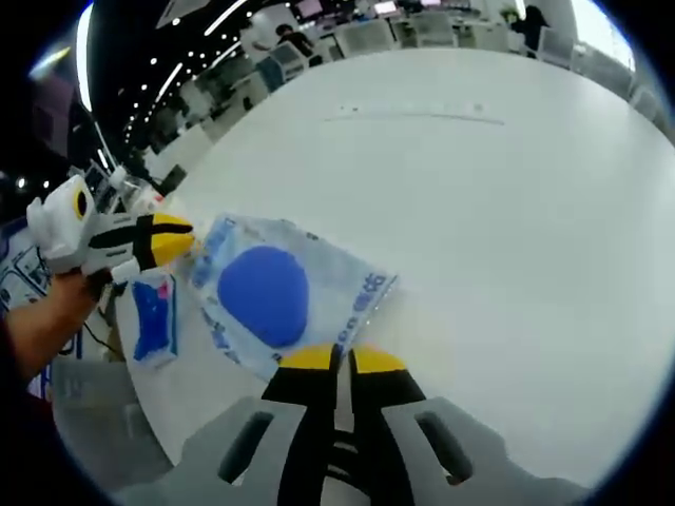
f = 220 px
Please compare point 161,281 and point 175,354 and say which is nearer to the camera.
point 175,354
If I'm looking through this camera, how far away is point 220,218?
23.4 cm
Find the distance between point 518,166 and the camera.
16.0 cm
